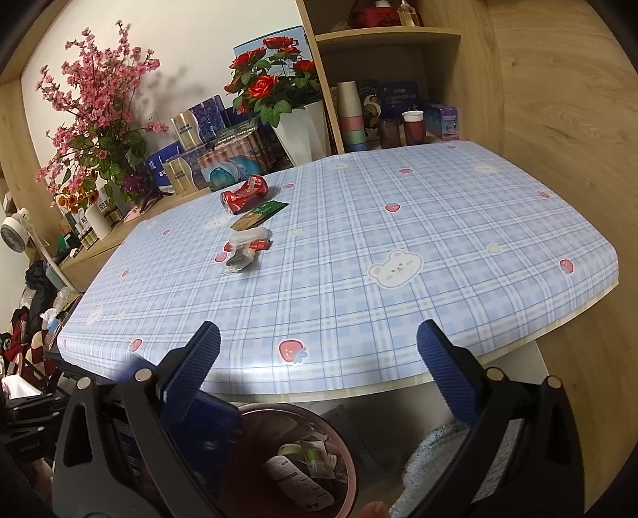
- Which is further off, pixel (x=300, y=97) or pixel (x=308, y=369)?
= pixel (x=300, y=97)
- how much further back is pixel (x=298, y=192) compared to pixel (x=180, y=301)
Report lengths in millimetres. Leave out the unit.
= 186
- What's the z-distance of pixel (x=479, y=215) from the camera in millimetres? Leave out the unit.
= 316
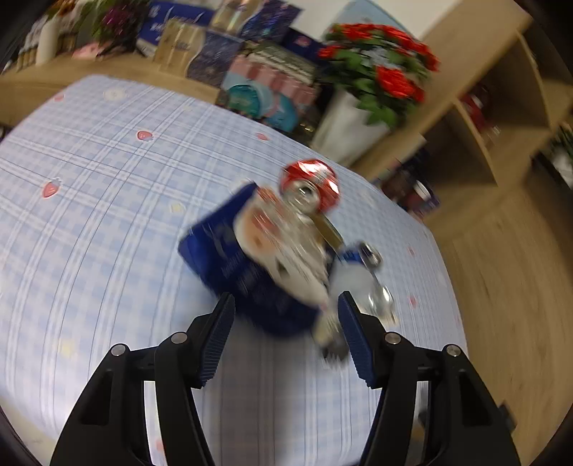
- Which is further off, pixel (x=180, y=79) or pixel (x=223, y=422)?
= pixel (x=180, y=79)
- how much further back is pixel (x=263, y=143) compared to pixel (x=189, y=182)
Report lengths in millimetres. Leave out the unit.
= 136
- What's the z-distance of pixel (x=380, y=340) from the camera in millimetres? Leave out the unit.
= 76
